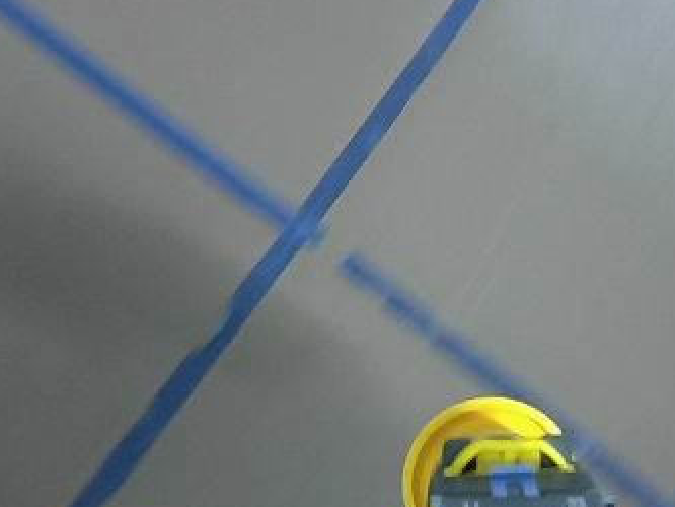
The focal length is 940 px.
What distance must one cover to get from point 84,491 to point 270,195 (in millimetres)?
134

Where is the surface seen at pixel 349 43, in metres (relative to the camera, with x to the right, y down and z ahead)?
(0.006, -0.093, 0.423)

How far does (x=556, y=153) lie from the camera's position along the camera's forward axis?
440mm

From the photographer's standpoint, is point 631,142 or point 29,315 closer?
point 29,315

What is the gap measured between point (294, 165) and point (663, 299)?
0.187m

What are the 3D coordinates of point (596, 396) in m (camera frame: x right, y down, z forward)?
(0.117, 0.065, 0.414)

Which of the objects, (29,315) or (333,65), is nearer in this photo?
(29,315)

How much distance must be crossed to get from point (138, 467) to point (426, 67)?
21.3 cm

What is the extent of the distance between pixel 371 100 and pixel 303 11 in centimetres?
4.9

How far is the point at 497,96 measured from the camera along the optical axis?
43.8cm

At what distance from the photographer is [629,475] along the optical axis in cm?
40.8

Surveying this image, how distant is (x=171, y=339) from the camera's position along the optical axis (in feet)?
1.206

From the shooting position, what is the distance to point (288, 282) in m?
0.386

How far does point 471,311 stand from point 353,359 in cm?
5.9

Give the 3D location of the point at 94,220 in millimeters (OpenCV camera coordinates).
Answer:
(-91, -12, 371)

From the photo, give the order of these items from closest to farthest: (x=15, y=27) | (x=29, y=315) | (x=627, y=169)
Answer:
(x=29, y=315), (x=15, y=27), (x=627, y=169)

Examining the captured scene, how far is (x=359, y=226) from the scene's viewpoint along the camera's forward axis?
0.402 m

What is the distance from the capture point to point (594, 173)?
1.456 feet

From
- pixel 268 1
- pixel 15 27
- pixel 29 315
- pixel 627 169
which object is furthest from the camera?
pixel 627 169

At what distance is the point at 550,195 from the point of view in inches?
17.05

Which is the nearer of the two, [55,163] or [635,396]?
[55,163]

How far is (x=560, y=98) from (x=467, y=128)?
5.5 cm

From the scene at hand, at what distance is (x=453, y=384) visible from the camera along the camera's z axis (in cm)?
39.5
